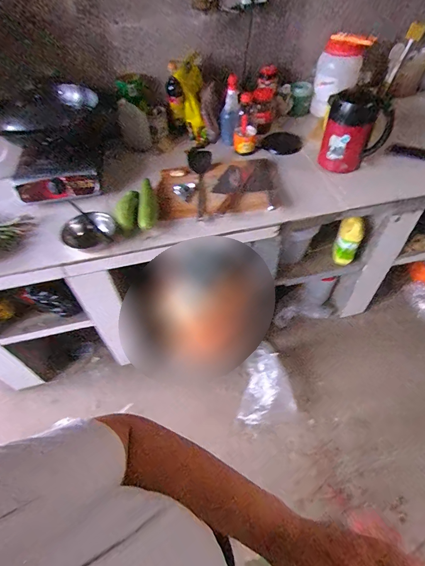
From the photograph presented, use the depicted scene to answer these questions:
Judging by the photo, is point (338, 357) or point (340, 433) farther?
point (338, 357)

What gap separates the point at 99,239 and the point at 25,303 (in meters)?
0.391

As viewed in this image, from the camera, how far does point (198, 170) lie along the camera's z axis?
1.235 m

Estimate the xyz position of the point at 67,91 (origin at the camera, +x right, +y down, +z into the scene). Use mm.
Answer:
(-514, -683, 1127)

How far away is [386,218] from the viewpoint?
45.80 inches

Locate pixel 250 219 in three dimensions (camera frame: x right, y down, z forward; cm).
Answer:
(12.5, -20.6, 103.0)

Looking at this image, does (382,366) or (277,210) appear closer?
(277,210)

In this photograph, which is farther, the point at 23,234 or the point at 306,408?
the point at 306,408

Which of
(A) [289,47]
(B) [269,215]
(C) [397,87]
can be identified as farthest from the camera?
(C) [397,87]

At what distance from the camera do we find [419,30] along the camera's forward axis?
1.308m

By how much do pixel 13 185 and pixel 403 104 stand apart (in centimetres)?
173.7

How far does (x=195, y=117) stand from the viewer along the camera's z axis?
1302mm

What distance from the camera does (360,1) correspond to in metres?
1.260

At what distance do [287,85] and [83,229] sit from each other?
1015mm

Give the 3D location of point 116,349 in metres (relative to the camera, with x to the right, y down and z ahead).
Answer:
(-0.417, 0.290, 1.370)

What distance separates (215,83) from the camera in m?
1.284

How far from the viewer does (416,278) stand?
65.62 inches

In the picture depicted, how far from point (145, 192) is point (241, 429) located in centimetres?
105.9

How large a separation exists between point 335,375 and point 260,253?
756mm

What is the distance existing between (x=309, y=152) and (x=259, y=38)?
0.486 meters

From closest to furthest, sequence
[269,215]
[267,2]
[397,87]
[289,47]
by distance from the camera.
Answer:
[269,215], [267,2], [289,47], [397,87]

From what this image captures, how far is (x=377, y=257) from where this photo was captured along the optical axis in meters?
1.311

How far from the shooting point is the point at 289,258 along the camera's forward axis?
1281 mm
